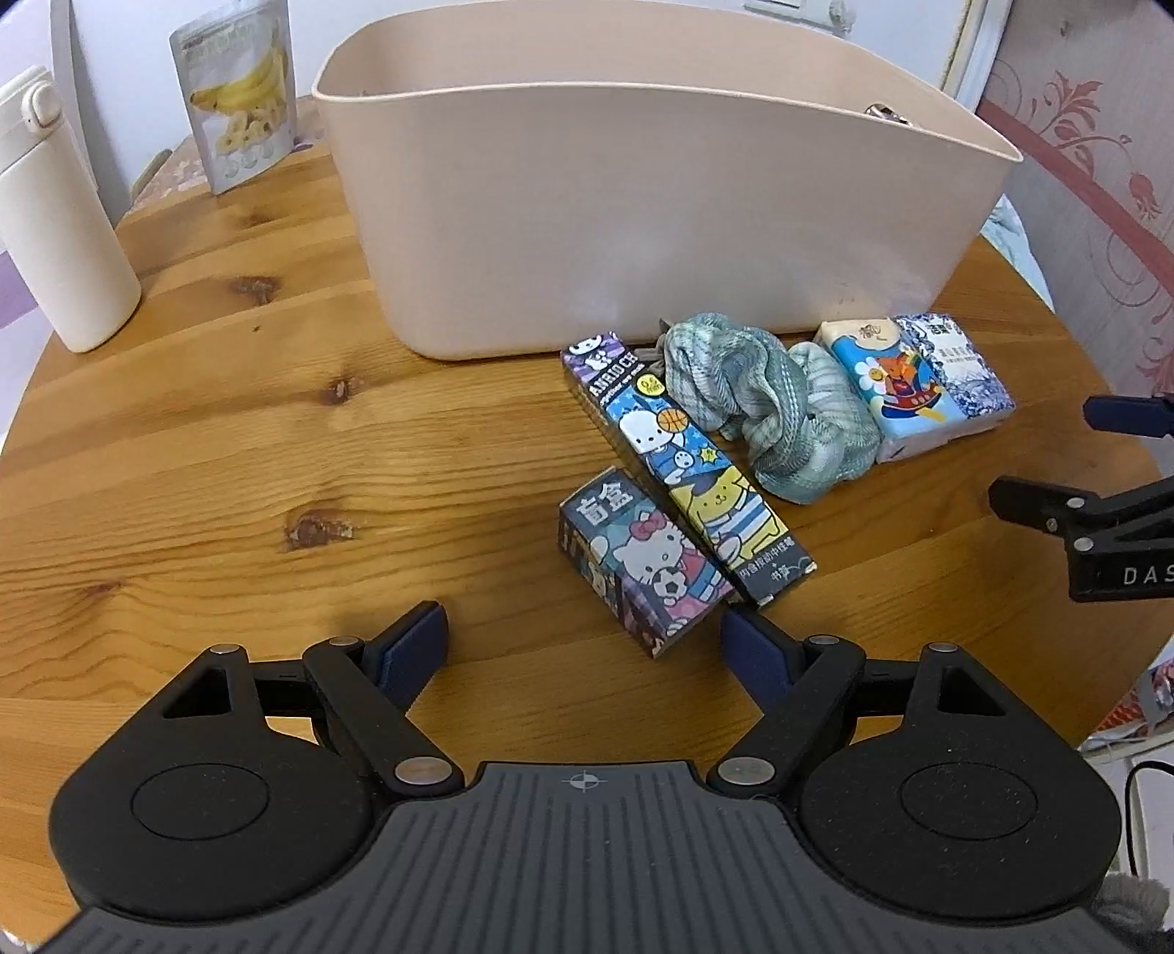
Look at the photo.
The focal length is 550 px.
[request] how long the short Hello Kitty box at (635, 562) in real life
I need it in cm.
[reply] About 5.1 centimetres.
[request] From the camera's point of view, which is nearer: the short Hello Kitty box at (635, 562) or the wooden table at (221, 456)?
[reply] The short Hello Kitty box.
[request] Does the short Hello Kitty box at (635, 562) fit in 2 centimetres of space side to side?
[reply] No.
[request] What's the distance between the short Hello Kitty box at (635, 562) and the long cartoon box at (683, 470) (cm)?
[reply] About 3.4 centimetres.
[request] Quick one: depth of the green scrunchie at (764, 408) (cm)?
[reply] About 16.5 centimetres.
